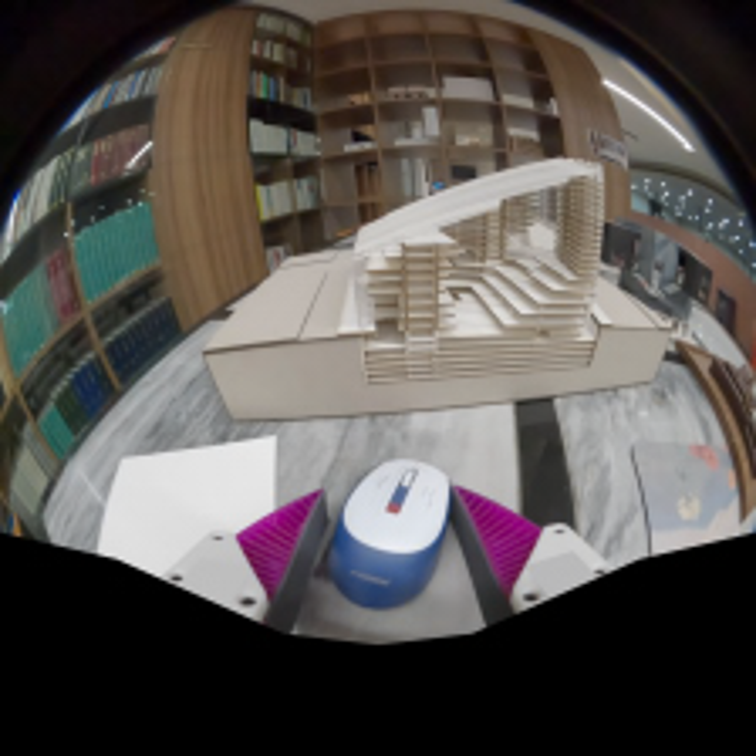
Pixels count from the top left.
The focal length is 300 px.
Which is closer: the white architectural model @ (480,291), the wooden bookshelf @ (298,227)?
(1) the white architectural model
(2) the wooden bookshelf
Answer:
1
